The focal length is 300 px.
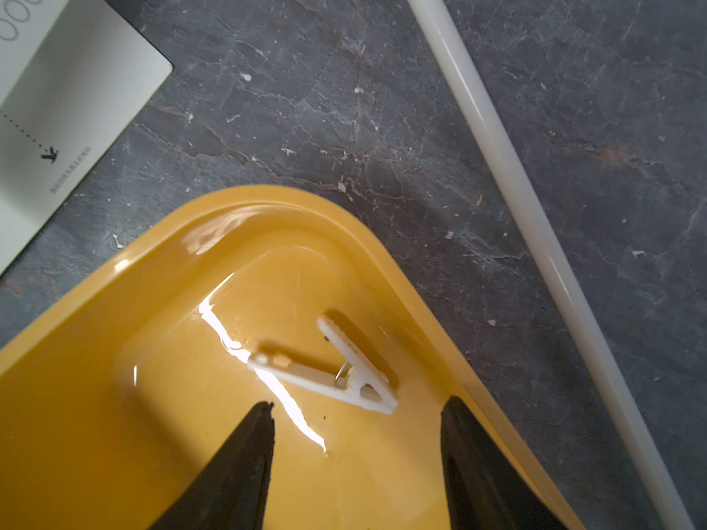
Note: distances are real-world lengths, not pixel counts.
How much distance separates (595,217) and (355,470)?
0.193 m

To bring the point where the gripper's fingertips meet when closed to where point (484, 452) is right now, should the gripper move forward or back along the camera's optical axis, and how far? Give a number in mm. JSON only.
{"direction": "back", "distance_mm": 29}

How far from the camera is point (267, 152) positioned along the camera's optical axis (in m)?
0.155

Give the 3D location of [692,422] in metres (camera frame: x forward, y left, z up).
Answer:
(0.186, -0.210, -0.091)

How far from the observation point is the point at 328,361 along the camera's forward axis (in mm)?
163

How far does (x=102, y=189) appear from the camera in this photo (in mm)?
151

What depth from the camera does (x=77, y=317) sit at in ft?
0.323

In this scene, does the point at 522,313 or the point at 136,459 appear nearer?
the point at 136,459

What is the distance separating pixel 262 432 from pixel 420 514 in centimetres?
13.8

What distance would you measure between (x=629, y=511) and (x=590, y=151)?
0.678 feet

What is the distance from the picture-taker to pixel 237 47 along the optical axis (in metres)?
0.150

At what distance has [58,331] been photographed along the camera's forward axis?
0.097 meters

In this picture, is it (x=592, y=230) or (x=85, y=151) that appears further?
(x=592, y=230)

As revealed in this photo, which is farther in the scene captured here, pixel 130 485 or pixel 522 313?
pixel 522 313

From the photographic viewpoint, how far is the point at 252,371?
0.527 ft

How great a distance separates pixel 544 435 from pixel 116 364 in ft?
0.773

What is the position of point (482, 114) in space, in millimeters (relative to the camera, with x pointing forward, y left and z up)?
(156, -69, 75)

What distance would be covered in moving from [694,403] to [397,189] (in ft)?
0.728

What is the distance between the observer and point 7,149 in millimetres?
146

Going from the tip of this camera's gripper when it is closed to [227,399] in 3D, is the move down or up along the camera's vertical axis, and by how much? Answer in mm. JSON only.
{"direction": "down", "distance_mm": 19}

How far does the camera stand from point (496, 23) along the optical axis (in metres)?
0.158

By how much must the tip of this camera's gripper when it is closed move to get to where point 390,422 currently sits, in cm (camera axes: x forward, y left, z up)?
(7.2, -2.0, -3.4)

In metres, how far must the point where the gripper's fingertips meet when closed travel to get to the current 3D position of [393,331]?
0.070

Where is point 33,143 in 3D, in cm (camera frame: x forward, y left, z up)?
(14.7, 16.0, 5.7)

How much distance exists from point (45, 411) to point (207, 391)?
0.061 m
